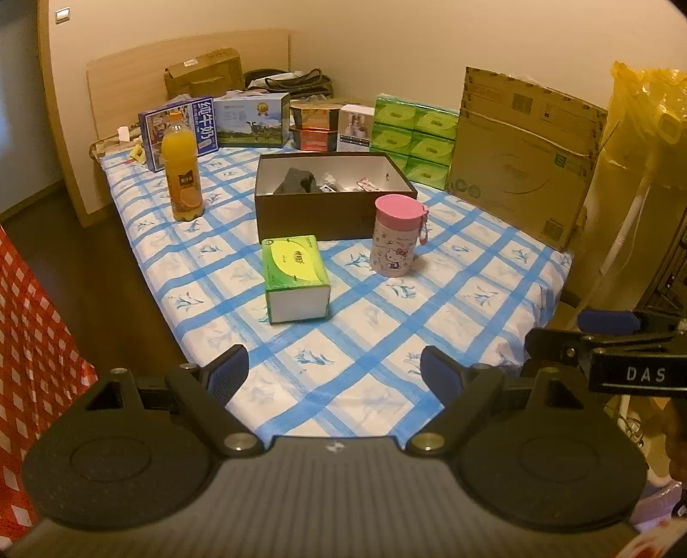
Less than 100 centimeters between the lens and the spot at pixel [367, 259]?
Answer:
yes
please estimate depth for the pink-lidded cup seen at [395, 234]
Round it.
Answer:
That's 56 centimeters.
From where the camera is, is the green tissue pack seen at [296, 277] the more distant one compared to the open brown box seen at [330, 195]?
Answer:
no
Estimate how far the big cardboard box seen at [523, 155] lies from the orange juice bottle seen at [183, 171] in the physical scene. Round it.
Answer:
The distance is about 85 centimeters.
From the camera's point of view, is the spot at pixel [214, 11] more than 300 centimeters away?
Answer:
no
